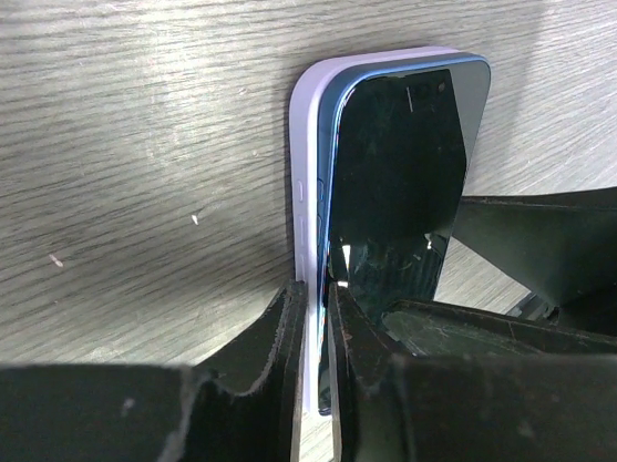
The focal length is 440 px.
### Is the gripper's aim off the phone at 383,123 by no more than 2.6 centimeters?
no

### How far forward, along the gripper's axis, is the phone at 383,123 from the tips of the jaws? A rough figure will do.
about 2 centimeters

